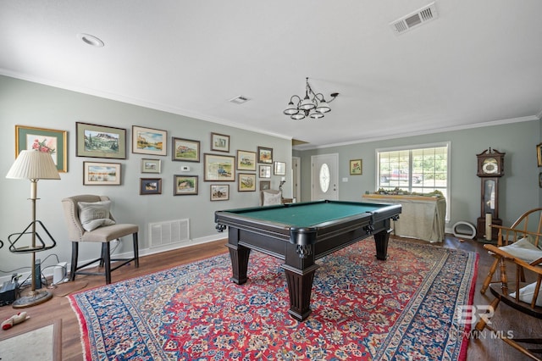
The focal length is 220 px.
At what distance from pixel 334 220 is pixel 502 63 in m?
2.48

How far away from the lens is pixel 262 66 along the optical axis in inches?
96.6

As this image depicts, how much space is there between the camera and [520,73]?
100 inches

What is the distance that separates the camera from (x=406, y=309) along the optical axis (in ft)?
6.49

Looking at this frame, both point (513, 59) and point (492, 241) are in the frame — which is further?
point (492, 241)

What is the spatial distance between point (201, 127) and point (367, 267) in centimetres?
365

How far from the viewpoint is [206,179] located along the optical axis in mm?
4359

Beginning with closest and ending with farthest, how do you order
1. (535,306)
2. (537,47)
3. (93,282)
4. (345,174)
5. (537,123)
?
(535,306) → (537,47) → (93,282) → (537,123) → (345,174)

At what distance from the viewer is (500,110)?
12.8ft

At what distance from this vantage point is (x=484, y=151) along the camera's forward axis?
4543mm

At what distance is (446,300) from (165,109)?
4509 mm

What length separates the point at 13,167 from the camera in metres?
2.18

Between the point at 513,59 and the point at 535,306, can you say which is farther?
the point at 513,59

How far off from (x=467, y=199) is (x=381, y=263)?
132 inches

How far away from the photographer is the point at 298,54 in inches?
86.8

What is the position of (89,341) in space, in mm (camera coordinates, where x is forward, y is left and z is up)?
(1600, 1303, -1158)

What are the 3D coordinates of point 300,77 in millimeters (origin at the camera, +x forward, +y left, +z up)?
(2688, -352, 1240)

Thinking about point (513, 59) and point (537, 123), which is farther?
point (537, 123)

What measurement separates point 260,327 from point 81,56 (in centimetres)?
307

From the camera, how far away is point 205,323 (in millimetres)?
1809

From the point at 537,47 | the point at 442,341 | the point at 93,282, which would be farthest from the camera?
the point at 93,282

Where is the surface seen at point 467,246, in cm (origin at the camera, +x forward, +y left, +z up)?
(404, -356, -119)

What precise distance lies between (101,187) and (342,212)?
132 inches
